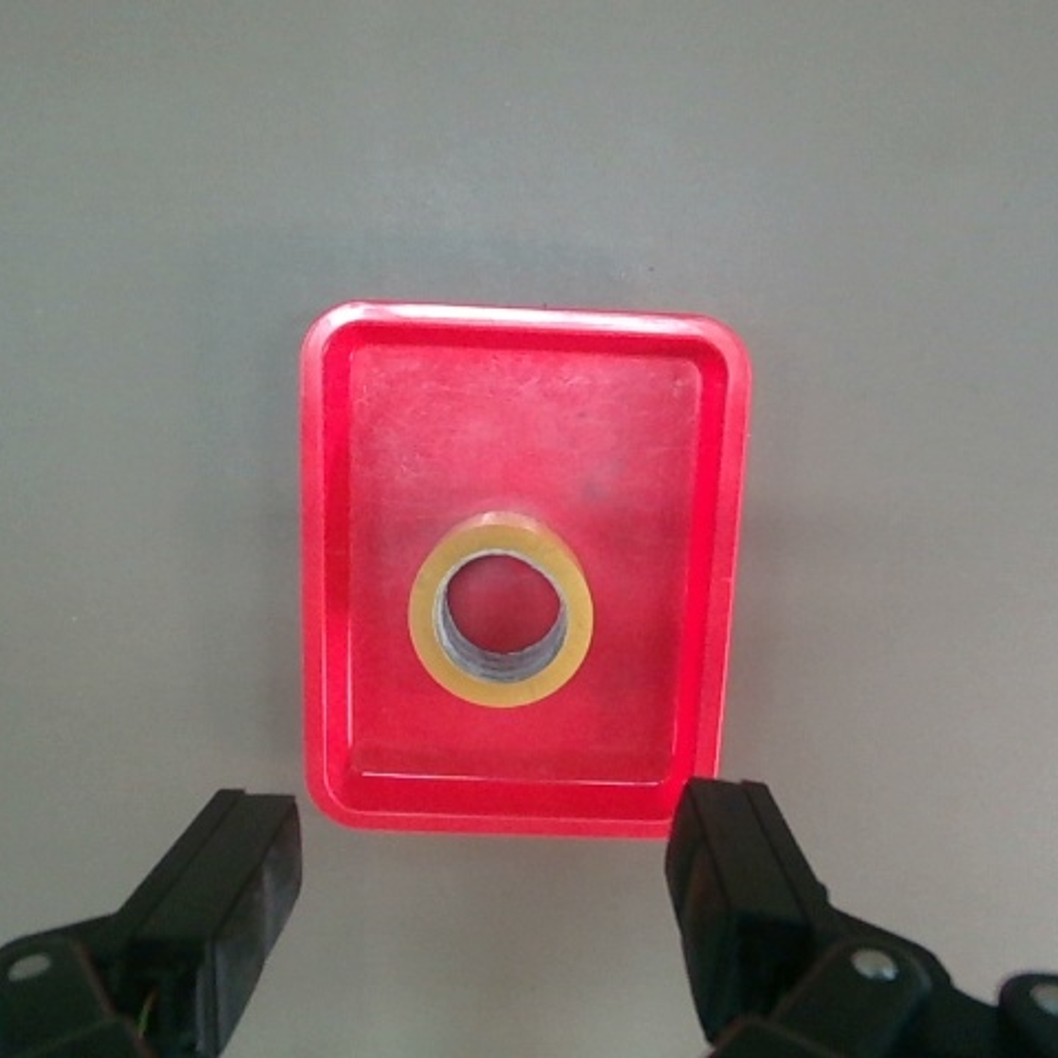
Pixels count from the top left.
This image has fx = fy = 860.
Prompt: Find the true width of the red tray.
Response: About 0.263 metres.

Prompt: Give me the width of the tape at 483,677, please.
Response: About 0.107 metres.

Prompt: what is distance of the red tray to the camera
Response: About 0.536 metres.

Prompt: If I drew a straight line from the tape at 483,677 to the red tray at 567,441, how long would it be?
Response: About 0.155 metres.

